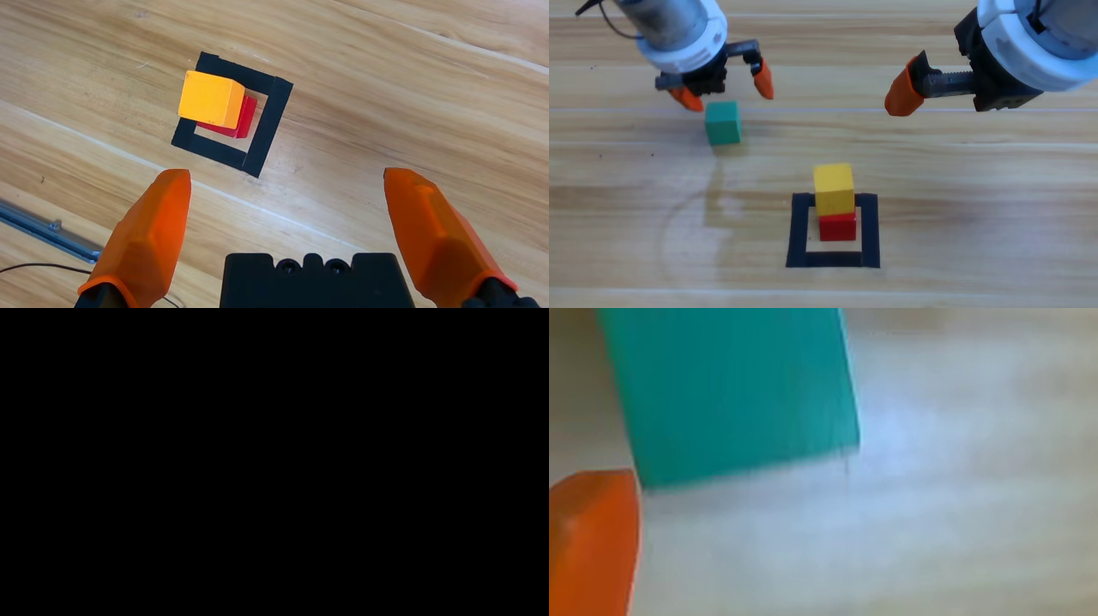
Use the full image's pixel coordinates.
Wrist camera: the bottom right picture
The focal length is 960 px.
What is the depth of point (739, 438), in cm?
16.8
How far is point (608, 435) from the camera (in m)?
0.204
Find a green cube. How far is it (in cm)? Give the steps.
Position in the image: (727, 352)
Edges: (615, 377), (846, 331)
Apparent size = sqrt((846 - 615)**2 + (377 - 331)**2) = 236 px
Physical size ~ 4.0 cm
Distance = focal length * physical size / apparent size = 960 * 4.0 / 236 = 16.3 cm
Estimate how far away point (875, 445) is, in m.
0.217
